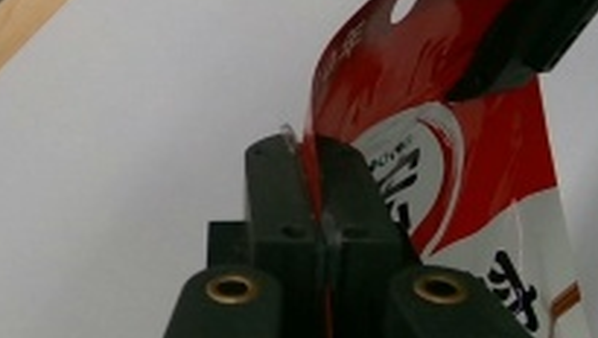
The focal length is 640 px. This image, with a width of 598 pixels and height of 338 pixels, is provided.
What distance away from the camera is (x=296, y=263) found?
0.08 meters

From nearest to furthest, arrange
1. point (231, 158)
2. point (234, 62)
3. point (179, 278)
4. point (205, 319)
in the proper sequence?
point (205, 319) → point (179, 278) → point (231, 158) → point (234, 62)

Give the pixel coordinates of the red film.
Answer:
(474, 182)

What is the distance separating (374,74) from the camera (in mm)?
141

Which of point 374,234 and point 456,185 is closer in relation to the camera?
point 374,234

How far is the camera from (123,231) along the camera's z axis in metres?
0.34

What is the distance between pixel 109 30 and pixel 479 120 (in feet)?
1.04

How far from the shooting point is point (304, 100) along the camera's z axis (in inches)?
14.23

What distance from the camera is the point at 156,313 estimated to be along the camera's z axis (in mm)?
312

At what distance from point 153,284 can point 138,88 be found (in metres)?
0.13

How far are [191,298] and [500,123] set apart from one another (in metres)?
0.13

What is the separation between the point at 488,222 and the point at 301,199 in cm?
11.2

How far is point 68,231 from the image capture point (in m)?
0.35

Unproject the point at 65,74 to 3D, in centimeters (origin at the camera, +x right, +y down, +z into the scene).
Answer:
(-15.7, -6.4, 41.1)

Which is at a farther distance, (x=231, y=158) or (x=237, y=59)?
(x=237, y=59)

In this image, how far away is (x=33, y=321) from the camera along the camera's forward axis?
0.32m

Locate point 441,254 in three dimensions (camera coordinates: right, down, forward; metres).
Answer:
(0.040, 0.024, 0.184)

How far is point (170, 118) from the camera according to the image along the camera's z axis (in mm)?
374
